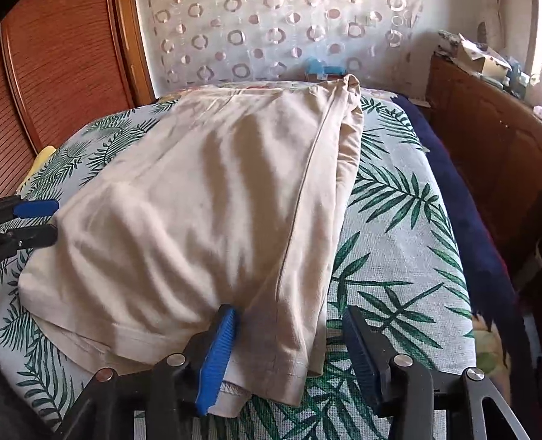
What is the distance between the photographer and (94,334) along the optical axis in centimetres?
11.9

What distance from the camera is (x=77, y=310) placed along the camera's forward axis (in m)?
0.13

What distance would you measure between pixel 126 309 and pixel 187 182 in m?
0.10

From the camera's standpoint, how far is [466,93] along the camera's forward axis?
1091 millimetres

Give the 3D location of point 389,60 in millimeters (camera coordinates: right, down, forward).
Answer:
(890, -1299, 1572)

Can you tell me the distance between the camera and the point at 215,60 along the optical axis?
1.84m

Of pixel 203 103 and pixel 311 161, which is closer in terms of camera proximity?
pixel 311 161

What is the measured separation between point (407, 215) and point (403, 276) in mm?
56

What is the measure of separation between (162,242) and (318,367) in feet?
0.36

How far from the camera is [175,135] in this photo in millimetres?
261

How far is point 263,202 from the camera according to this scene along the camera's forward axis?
0.528 ft

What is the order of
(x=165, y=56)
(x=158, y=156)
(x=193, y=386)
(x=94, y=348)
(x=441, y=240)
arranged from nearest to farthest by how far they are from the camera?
1. (x=193, y=386)
2. (x=94, y=348)
3. (x=441, y=240)
4. (x=158, y=156)
5. (x=165, y=56)

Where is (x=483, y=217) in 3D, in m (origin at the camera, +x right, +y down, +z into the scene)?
(1.131, -0.048, 1.024)

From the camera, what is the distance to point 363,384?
7.2cm

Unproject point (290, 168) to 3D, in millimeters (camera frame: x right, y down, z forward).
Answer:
(13, -36, 175)

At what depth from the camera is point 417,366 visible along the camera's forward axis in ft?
0.20

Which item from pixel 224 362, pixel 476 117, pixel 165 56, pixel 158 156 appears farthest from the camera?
pixel 165 56

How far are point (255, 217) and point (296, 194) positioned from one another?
2.9 centimetres

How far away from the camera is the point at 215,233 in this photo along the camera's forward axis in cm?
14.8

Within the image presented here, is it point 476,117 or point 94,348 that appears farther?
point 476,117

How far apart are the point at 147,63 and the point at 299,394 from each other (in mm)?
2630

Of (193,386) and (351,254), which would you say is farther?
(351,254)

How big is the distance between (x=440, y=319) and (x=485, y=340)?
1.293 ft
